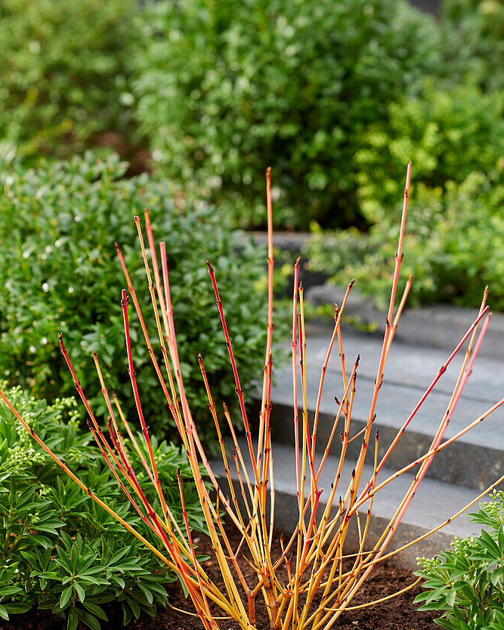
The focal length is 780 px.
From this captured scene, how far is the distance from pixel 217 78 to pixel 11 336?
258 cm

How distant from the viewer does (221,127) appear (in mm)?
5006

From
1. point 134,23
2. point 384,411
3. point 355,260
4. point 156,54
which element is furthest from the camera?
point 134,23

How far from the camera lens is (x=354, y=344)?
4.07 m

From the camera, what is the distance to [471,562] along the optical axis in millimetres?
1921

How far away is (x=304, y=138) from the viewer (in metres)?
5.02

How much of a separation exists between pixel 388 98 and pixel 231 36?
1149 millimetres

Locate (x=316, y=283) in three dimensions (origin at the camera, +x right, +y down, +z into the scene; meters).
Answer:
(0.40, -0.19, 4.81)

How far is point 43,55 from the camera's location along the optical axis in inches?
257

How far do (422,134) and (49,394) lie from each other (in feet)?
10.1

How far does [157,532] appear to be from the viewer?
1837mm

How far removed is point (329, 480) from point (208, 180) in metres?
2.86

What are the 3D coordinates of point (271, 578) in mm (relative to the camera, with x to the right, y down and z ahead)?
(49, 660, 1948)

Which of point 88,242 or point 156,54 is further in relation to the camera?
point 156,54

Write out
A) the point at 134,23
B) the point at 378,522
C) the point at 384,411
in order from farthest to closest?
the point at 134,23
the point at 384,411
the point at 378,522

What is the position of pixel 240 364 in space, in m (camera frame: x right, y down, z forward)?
(-0.05, 0.20, 3.16)

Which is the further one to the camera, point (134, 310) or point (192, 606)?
point (134, 310)

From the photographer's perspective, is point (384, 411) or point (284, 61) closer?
point (384, 411)

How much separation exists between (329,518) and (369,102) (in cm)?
310

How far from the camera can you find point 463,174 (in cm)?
491

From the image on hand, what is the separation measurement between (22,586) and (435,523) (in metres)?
1.32

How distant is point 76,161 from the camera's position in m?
3.52

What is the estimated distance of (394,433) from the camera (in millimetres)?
3096
